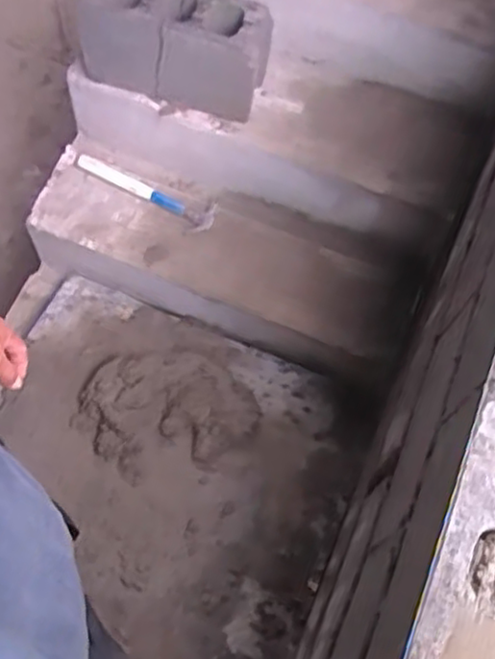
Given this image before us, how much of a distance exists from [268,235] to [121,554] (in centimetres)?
90.0

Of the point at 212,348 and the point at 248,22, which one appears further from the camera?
the point at 212,348

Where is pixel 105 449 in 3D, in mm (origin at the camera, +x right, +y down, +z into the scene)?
(-341, 290, 1586)

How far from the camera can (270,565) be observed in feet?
4.970

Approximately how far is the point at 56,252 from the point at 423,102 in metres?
1.045

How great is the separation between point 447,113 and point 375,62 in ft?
0.792

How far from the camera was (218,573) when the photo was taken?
148.0 cm

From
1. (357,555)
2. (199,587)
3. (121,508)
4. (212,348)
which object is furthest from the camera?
(212,348)

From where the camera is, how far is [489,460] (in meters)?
0.695

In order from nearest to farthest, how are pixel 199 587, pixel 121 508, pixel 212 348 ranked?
pixel 199 587
pixel 121 508
pixel 212 348

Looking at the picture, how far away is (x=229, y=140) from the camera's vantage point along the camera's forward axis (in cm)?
177.0

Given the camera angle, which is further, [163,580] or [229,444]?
[229,444]

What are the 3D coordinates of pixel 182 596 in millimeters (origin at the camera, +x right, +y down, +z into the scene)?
(-146, 598, 1445)

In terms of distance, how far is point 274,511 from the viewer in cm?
159.5

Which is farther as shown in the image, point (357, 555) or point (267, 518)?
point (267, 518)

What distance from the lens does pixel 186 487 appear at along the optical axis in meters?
1.599

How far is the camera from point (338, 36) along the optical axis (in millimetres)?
1798

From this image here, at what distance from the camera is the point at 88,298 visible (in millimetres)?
1915

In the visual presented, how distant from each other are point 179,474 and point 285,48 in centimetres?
112.6

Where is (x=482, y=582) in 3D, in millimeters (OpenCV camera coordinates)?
(228, 248, 639)

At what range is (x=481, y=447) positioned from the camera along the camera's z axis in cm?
69.9

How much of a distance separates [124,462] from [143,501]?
0.111 metres

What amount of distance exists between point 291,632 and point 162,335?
818 mm
